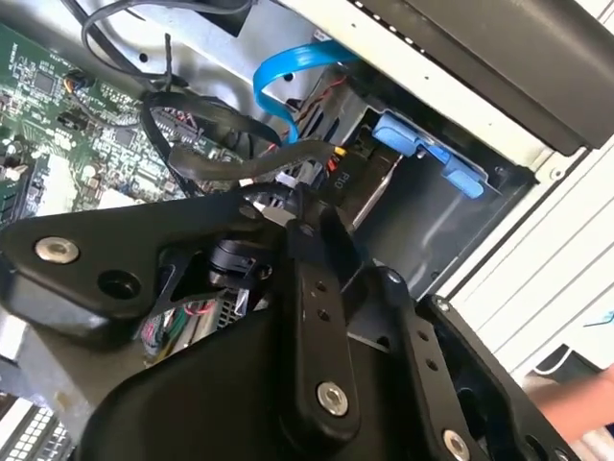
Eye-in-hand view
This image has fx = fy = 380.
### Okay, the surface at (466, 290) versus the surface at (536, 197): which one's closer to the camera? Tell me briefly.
Closer: the surface at (536, 197)

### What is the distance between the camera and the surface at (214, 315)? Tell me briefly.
0.265 metres.

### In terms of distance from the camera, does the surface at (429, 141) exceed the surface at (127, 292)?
Yes.

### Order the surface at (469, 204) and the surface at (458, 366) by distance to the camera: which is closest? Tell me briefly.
Closer: the surface at (458, 366)

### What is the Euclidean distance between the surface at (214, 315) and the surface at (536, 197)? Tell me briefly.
Around 0.207 metres, point to point.

